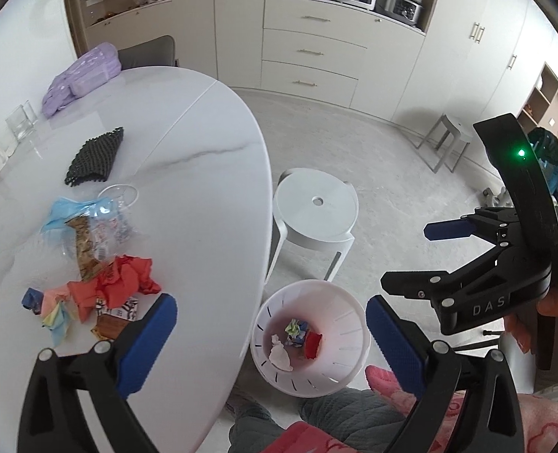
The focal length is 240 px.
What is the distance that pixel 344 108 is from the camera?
1.811 meters

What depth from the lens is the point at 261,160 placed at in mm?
351

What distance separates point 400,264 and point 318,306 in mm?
764

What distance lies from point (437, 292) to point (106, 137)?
520mm

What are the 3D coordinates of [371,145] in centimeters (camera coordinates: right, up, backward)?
(70.4, 61.4, -160.6)

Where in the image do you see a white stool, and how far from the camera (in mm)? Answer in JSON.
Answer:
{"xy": [313, 208], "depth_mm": 710}

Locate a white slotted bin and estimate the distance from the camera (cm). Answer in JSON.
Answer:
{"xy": [345, 330], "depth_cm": 52.4}

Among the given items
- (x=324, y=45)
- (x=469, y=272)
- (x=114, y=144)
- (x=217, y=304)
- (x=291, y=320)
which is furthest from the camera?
(x=324, y=45)

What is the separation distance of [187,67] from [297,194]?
6.257 ft

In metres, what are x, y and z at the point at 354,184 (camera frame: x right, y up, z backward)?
(0.464, 0.259, -1.373)

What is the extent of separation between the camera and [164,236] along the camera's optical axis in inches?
10.67

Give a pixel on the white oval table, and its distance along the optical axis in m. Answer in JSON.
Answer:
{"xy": [206, 200], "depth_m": 0.303}

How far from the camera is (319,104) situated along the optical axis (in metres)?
1.834

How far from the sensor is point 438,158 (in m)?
1.689

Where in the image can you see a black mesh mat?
(96, 157)

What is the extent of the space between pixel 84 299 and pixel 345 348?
54.1 centimetres

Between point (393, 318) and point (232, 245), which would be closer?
point (393, 318)

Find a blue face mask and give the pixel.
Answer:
[65,212]

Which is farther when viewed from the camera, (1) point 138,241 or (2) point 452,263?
(2) point 452,263

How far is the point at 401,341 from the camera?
0.073 meters

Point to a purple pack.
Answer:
[80,80]

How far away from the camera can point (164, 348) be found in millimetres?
204

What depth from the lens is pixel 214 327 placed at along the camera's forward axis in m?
0.223
